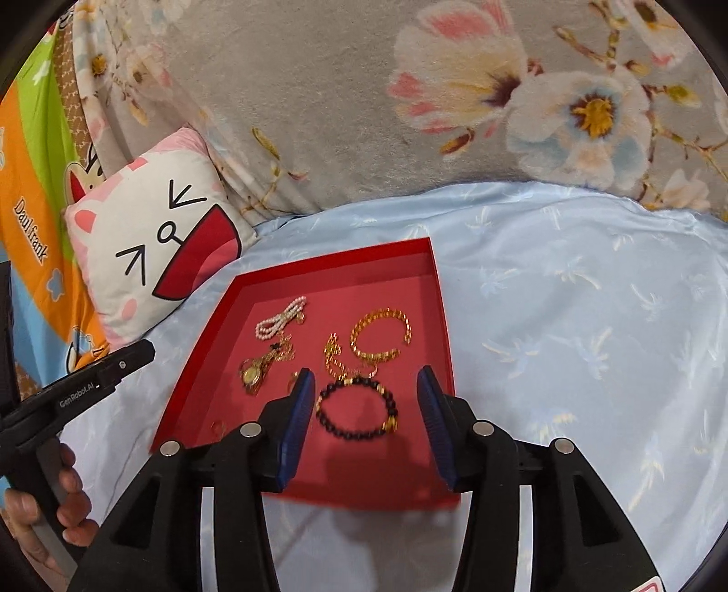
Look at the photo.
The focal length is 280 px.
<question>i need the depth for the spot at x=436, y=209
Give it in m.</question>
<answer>0.352</answer>
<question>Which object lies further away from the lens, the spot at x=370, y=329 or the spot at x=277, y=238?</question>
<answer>spot at x=277, y=238</answer>
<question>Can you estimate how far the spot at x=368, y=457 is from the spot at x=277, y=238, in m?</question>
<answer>0.359</answer>
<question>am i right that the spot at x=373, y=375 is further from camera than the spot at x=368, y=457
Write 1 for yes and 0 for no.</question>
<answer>1</answer>
